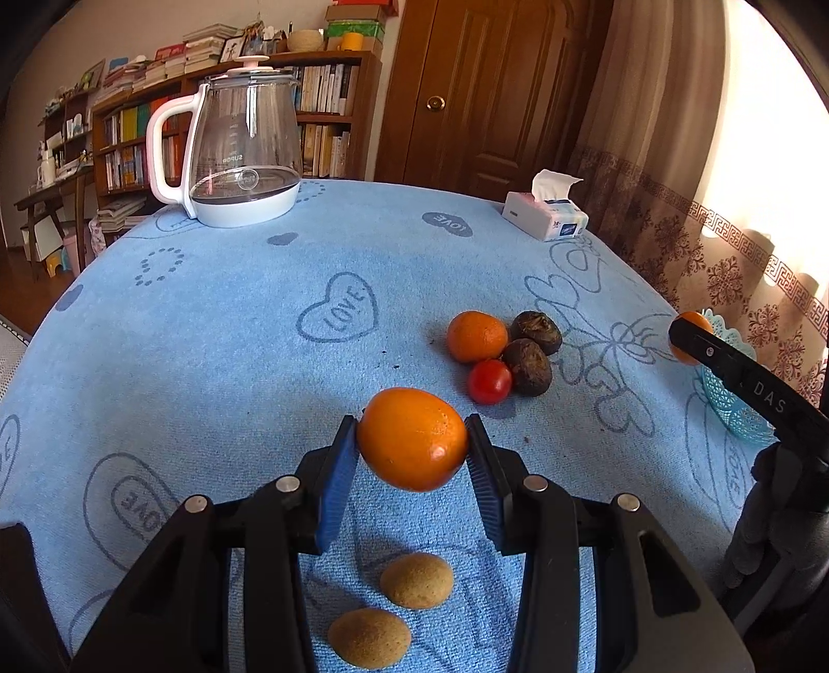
### Which direction, left or right, in the image should the large orange @ x=677, y=351 be carried to place it onto the red tomato @ x=487, y=384?
left

### Someone named the side of the large orange @ x=677, y=351 that the red tomato @ x=487, y=384 is on and got it wrong. Which side did they name, left or right?
right

